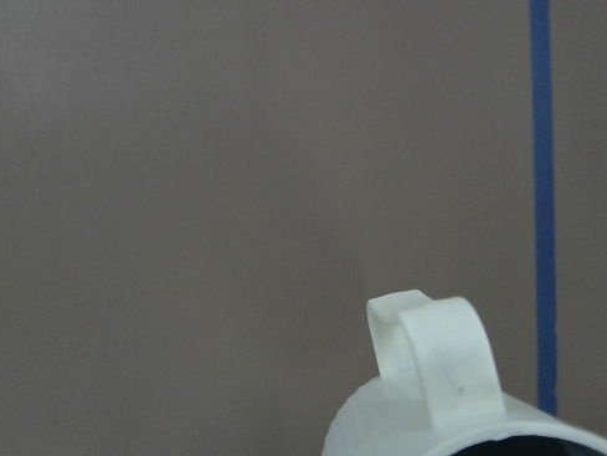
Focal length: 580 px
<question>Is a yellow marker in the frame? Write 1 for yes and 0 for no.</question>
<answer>0</answer>
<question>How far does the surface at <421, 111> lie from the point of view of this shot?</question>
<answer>roughly 312 mm</answer>
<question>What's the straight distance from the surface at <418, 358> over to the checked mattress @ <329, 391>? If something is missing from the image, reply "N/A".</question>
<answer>N/A</answer>
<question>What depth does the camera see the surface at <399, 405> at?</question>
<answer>roughly 165 mm</answer>
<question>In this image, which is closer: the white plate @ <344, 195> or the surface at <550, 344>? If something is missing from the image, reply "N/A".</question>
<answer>N/A</answer>
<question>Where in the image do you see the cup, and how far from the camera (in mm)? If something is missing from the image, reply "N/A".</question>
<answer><449, 450>, 141 mm</answer>
